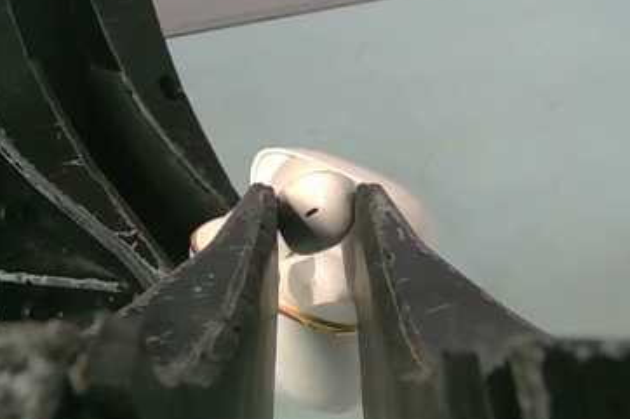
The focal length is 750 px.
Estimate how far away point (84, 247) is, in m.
0.189
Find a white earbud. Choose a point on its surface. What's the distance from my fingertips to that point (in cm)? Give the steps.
Where the fingertips would meet: at (315, 202), depth ≈ 14.9 cm
White earbud: at (315, 199), depth ≈ 14.1 cm
Ahead = object depth − fingertip depth = 14.1 − 14.9 = -0.8 cm
Right of the fingertips ≈ 0.0 cm
Down from the fingertips ≈ -0.2 cm
Straight-line distance = √(ahead² + right² + down²) = √((-0.8)² + 0.0² + (-0.2)²) = 0.8 cm
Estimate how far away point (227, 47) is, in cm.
75.9
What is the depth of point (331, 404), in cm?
16.1
